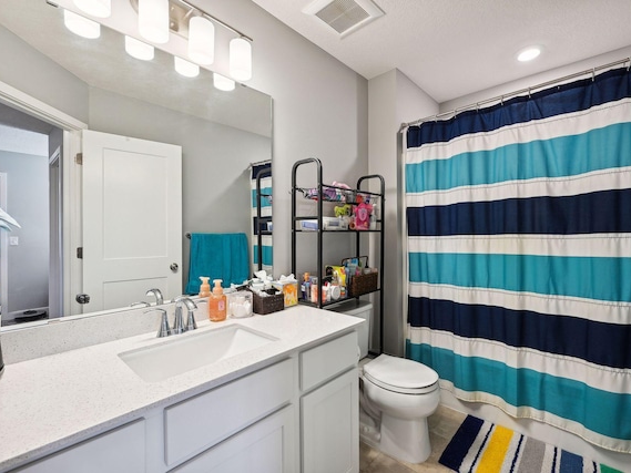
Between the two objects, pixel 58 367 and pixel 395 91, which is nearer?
pixel 58 367

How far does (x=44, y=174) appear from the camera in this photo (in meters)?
1.06

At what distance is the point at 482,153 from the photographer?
6.15 feet

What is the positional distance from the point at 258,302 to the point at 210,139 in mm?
855

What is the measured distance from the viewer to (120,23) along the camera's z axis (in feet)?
4.11

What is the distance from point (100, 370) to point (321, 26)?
6.66 ft

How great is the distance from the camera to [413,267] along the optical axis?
2198mm

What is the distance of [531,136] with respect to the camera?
1688 mm

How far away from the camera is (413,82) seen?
8.02 ft

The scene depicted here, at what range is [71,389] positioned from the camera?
846 mm

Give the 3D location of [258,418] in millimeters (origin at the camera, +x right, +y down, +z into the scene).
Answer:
(-183, 599, 995)

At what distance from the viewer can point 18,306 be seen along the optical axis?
3.40 ft

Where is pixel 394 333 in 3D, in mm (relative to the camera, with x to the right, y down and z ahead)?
(607, 745, 2264)

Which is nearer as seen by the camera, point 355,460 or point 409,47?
point 355,460

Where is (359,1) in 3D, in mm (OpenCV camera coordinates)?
(242, -1261, 1597)

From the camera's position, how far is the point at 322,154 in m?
2.05

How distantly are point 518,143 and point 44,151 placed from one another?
7.42ft

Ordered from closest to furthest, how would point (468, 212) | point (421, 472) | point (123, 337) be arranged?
point (123, 337)
point (421, 472)
point (468, 212)

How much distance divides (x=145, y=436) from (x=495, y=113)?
228 cm

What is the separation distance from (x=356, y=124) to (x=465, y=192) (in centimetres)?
97

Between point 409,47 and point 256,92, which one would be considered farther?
point 409,47

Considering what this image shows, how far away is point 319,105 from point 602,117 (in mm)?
1575

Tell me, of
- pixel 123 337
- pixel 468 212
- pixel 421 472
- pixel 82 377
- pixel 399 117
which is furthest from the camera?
pixel 399 117
